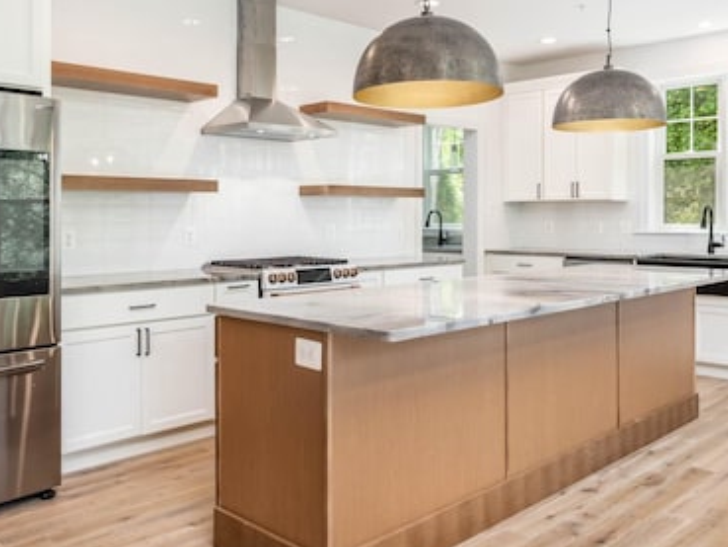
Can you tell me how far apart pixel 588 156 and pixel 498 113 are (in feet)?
3.31

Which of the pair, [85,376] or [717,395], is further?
[717,395]

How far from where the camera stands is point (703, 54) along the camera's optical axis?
5989 millimetres

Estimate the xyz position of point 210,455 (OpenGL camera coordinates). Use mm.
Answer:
(-803, -939, -3922)

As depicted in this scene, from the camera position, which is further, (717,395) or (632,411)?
(717,395)

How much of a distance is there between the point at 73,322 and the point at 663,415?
10.3ft

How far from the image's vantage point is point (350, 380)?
2.42m

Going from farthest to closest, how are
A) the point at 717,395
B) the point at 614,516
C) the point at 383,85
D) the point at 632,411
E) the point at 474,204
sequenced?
1. the point at 474,204
2. the point at 717,395
3. the point at 632,411
4. the point at 614,516
5. the point at 383,85

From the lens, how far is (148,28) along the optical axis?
4.36 metres

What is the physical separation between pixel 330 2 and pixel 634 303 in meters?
2.81

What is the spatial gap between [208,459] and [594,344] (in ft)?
6.61

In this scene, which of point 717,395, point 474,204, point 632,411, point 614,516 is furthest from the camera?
point 474,204

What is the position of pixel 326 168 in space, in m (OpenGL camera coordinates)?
(-0.28, 0.78, -5.47)

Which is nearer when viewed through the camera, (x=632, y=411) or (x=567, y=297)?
(x=567, y=297)

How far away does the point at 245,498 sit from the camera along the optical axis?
2696 mm

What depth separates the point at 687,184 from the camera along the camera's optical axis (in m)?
6.27

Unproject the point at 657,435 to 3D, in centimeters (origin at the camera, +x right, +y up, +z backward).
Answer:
(159, -87, -413)

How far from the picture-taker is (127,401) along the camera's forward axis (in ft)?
12.3

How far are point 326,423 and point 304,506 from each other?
0.31m

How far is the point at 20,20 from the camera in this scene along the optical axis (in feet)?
10.3

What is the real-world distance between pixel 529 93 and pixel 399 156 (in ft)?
5.12

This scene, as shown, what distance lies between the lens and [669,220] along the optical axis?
6409mm

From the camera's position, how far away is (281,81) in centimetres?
514
